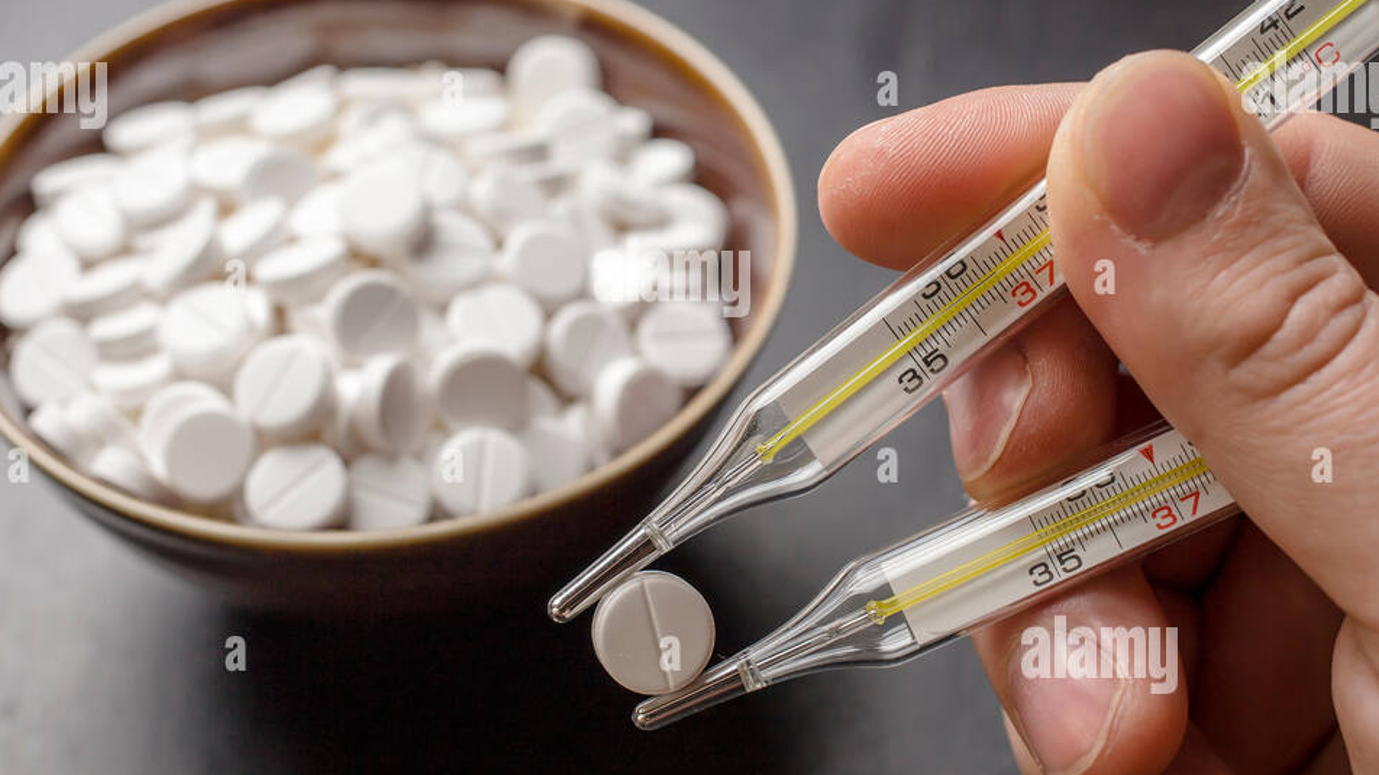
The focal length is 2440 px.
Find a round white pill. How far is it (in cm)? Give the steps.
Pixel: (654, 632)
Edge pixels: (594, 649), (710, 617)
Size in pixels = sqrt((710 - 594)^2 + (649 - 617)^2) = 120 px
True size ≈ 1.2 cm
Depth = focal length * true size / size in pixels = 2440 * 1.2 / 120 = 24.4 cm
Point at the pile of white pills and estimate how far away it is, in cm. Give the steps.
Pixel: (359, 294)
Edge pixels: (10, 341), (722, 244)
Size in pixels = sqrt((722 - 10)^2 + (341 - 244)^2) = 719 px
True size ≈ 8.8 cm
Depth = focal length * true size / size in pixels = 2440 * 8.8 / 719 = 29.9 cm
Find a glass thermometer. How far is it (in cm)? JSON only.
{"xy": [1016, 241], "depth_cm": 25.1}
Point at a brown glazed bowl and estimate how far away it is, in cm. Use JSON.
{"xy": [381, 34], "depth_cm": 32.7}
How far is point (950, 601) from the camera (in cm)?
25.1
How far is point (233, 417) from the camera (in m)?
0.280
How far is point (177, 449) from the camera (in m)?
0.278
